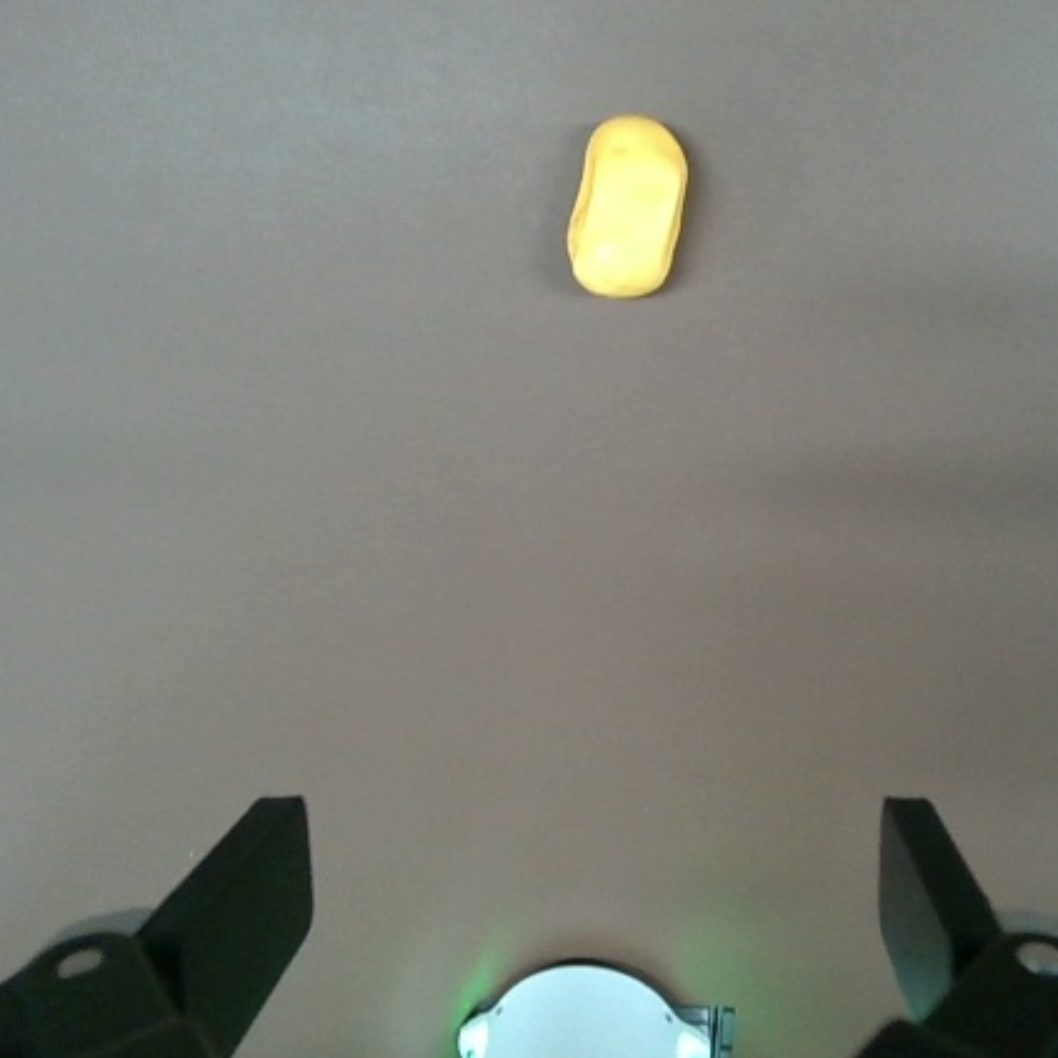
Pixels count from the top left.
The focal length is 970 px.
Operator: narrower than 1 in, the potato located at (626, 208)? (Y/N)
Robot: N
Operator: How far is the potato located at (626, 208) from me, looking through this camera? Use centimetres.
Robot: 49.9
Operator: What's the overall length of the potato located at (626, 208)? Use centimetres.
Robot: 9.3
